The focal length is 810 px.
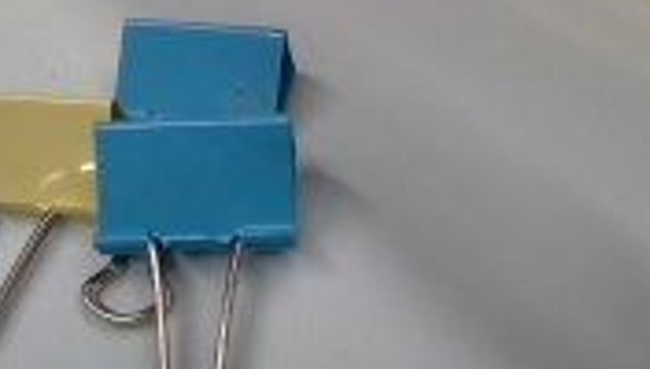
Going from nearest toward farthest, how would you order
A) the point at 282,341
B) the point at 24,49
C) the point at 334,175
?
the point at 282,341 → the point at 334,175 → the point at 24,49

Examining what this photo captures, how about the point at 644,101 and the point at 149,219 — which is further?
the point at 644,101

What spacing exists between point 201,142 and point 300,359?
48 millimetres

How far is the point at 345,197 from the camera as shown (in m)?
0.184

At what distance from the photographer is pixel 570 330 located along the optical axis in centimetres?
16.1

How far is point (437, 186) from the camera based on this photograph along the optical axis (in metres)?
0.184

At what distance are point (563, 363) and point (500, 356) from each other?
12 mm

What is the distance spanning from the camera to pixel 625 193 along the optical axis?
180mm

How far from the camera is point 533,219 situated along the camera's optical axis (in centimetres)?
17.7

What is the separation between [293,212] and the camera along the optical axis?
16.9 centimetres

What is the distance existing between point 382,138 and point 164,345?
0.071 m

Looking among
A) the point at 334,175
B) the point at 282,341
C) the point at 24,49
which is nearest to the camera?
the point at 282,341

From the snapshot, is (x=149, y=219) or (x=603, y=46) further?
(x=603, y=46)

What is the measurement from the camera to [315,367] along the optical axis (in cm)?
16.0

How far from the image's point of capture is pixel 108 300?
17.1cm

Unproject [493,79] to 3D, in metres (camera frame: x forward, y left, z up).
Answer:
(0.203, -0.043, 0.027)

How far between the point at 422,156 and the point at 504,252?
0.031 meters

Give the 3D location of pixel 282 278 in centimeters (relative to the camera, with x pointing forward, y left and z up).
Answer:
(17.2, 0.9, -2.0)

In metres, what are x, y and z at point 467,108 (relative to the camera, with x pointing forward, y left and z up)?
(0.198, -0.035, 0.019)

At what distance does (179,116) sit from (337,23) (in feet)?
0.184

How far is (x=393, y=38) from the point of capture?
0.216m

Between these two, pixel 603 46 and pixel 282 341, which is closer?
pixel 282 341

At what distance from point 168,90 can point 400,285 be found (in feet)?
0.238
